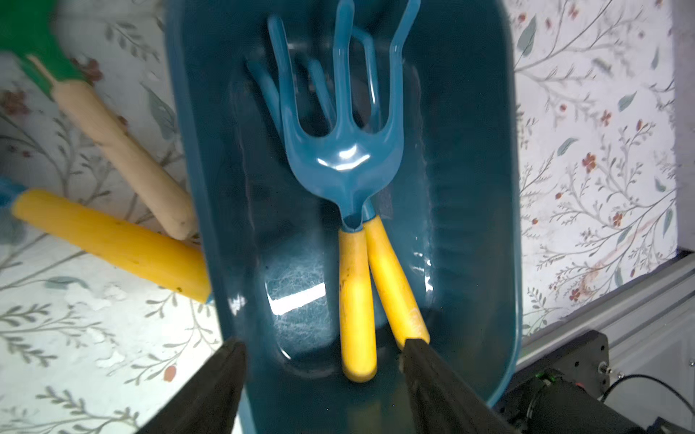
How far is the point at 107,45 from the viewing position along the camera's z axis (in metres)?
0.13

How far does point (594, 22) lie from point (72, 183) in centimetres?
41.9

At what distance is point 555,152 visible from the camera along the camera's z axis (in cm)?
22.6

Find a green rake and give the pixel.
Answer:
(34,45)

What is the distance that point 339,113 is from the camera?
0.13 m

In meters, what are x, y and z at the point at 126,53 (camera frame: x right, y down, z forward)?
(-0.113, -0.085, 0.135)

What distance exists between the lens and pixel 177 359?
0.513ft

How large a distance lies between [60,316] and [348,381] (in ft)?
0.58

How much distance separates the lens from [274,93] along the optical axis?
13.9cm

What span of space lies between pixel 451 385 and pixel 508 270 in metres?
0.10

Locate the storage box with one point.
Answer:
(226,188)

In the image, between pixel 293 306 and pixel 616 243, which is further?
pixel 616 243

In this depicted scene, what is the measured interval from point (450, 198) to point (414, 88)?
0.253 ft

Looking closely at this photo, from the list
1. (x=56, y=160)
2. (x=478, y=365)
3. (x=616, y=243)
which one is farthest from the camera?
(x=616, y=243)

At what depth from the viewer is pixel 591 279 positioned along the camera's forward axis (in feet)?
0.87

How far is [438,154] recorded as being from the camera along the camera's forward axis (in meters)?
0.18

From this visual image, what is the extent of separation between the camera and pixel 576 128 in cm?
23.0

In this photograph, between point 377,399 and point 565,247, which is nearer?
point 377,399

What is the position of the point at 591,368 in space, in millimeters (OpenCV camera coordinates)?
(281, 154, 261)
